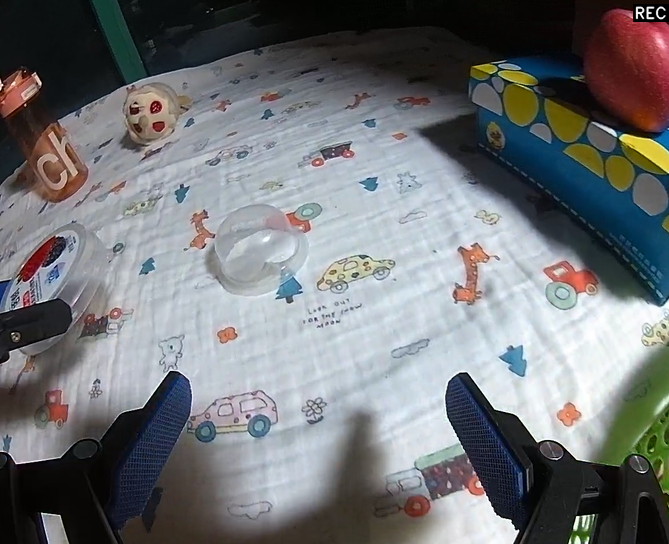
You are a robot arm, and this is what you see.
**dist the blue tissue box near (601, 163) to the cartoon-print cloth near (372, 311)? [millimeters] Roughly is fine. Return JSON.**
{"result_mm": 178}

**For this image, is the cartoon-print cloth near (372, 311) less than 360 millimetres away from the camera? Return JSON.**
{"result": true}

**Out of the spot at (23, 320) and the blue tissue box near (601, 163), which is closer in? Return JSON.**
{"result": "spot at (23, 320)"}

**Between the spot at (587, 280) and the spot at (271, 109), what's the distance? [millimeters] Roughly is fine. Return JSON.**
{"result_mm": 405}

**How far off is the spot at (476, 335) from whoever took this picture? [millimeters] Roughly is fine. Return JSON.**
{"result_mm": 182}

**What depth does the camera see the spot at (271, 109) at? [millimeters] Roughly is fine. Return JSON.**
{"result_mm": 423}

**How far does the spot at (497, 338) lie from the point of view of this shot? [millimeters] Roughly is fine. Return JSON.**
{"result_mm": 178}

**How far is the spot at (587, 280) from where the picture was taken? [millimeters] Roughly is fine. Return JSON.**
{"result_mm": 187}

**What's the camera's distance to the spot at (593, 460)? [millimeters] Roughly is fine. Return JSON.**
{"result_mm": 119}

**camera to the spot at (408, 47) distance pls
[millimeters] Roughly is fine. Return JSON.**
{"result_mm": 533}

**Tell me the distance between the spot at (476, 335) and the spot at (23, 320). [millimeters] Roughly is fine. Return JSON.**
{"result_mm": 234}

